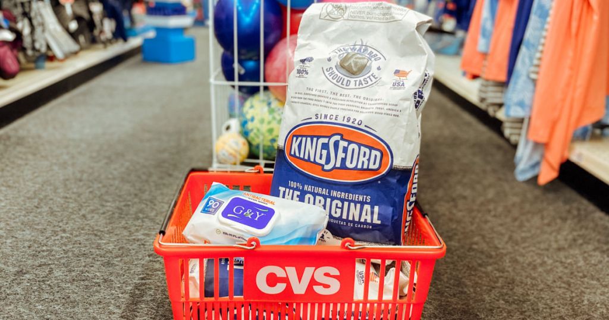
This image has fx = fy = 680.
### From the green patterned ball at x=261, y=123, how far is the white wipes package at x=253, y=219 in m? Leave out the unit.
0.52

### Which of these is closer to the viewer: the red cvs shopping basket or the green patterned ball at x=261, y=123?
red cvs shopping basket

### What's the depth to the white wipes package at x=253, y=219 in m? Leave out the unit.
1.09

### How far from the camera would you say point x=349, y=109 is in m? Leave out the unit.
1.17

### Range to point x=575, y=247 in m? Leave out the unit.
1.57

